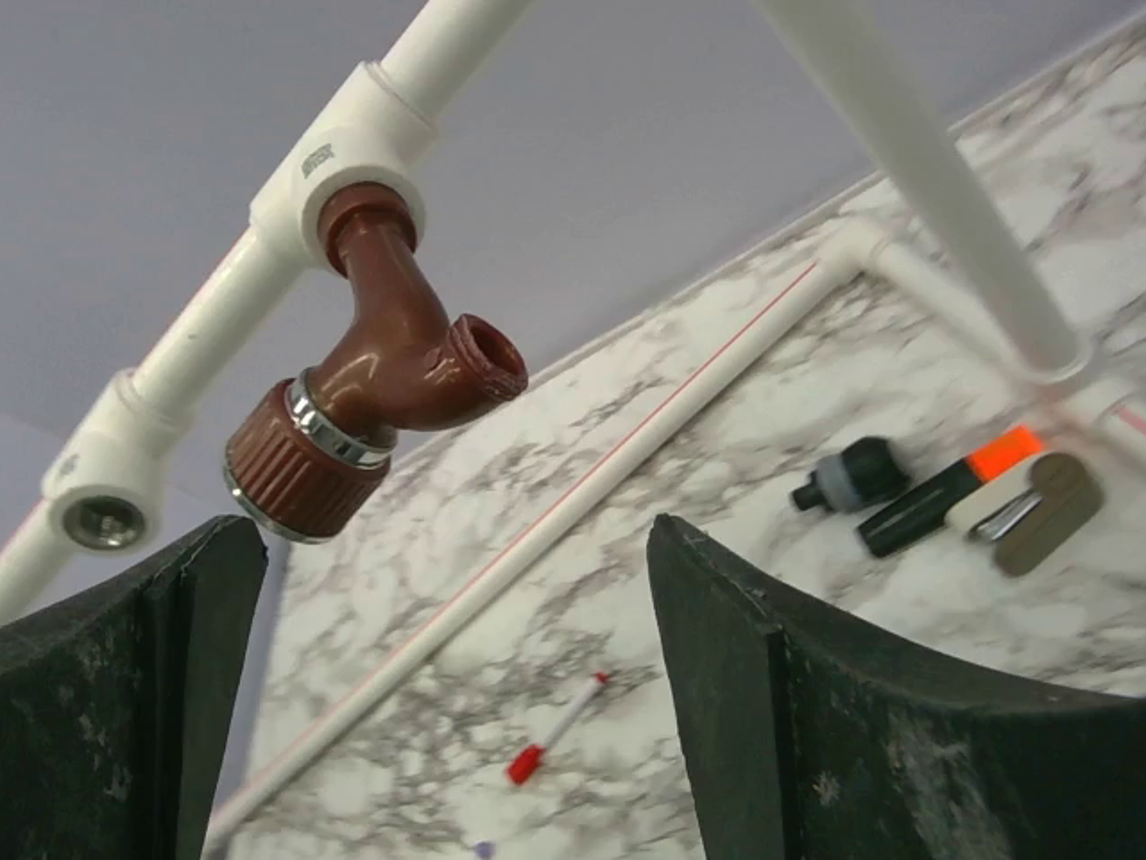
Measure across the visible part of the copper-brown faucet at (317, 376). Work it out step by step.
Real size: about 6.4 cm
Opposite edges: (227, 446), (432, 289)
Size in the image = sqrt((432 - 227)^2 + (446 - 289)^2) = 258 px
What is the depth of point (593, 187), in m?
0.620
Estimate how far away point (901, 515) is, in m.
0.438
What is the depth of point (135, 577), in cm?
10.7
